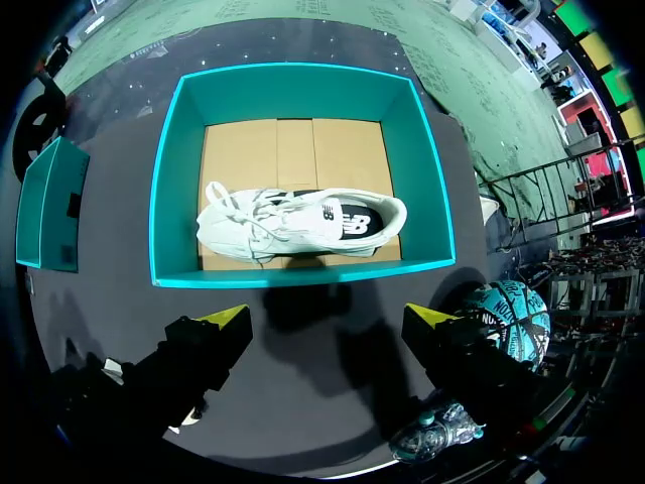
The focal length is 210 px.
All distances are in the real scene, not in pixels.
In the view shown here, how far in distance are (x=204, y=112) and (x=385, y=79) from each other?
31.7 cm

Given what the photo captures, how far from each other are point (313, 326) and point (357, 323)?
0.08 meters

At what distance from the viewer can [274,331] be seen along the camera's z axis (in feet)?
1.05

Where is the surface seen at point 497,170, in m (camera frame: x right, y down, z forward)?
(1.616, -0.584, 1.493)

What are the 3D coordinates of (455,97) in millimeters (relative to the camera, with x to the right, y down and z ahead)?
(1265, -1337, 1521)

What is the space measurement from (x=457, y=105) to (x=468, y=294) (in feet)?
6.59

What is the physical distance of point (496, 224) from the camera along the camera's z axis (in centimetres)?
143.4

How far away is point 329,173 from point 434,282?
11.71 inches

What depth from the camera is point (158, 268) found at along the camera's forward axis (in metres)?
0.18

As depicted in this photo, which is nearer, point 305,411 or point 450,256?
point 450,256

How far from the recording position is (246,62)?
3.507ft

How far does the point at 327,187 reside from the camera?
36.2 cm

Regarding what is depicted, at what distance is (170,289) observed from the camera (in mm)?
293

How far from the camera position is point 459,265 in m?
0.41

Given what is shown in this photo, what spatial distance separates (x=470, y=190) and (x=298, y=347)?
517mm

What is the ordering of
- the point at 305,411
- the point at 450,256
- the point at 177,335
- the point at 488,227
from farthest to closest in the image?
the point at 488,227, the point at 305,411, the point at 450,256, the point at 177,335

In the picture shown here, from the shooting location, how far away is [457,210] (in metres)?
0.42

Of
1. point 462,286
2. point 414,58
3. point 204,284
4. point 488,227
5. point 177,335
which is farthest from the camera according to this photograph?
point 414,58

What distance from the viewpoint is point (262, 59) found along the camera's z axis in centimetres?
112.2

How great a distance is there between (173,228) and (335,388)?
1.251ft

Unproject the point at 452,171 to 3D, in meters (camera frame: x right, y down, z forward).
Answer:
(0.298, -0.144, 0.434)

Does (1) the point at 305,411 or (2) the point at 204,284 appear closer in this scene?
(2) the point at 204,284

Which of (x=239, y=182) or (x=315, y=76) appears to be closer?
(x=315, y=76)
